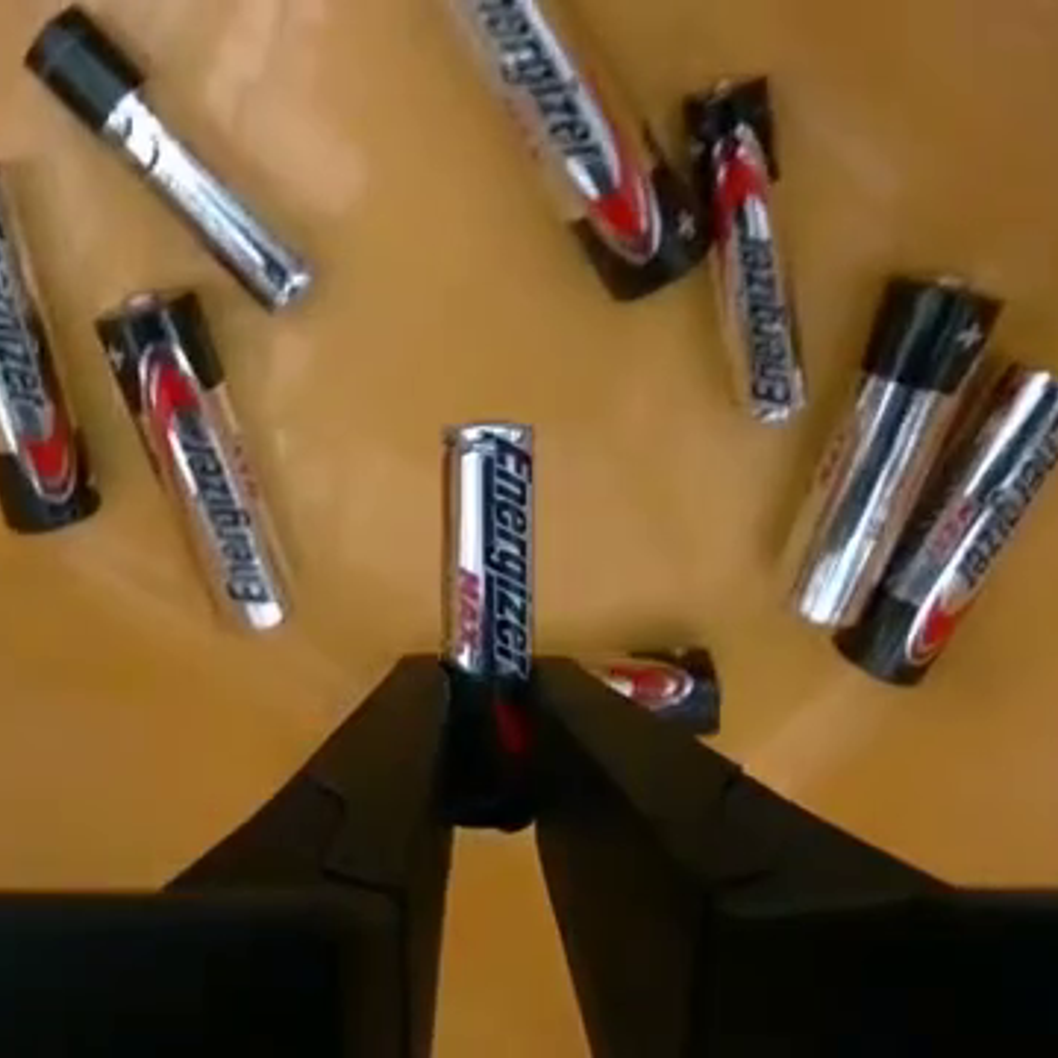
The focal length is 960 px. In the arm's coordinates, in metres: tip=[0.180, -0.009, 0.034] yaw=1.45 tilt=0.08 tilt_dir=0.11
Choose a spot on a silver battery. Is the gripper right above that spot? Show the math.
Silver battery: at (486, 545)
Spot straight below the gripper: (487, 705)
Gap right in the picture ≈ -0.001 m
Gap up in the picture ≈ 0.021 m
Picture right, in the arm's axes = (cos(yaw), sin(yaw)) = (cos(1.45), sin(1.45)) = (0.121, 0.993)
Picture up, in the arm's axes = (-sin(yaw), cos(yaw)) = (-0.993, 0.121)
Move = gap right × picture right + gap up × picture up = -0.001 × (0.121, 0.993) + 0.021 × (-0.993, 0.121) = (-0.021, 0.002) m
New position = tip + move = (0.180, -0.009) + (-0.021, 0.002) = (0.159, -0.007) m
Length of the move = √((-0.021)² + 0.002²) = 0.021 m
Lined up (within 0.02 m)? 0.021 ≥ 0.02, so no
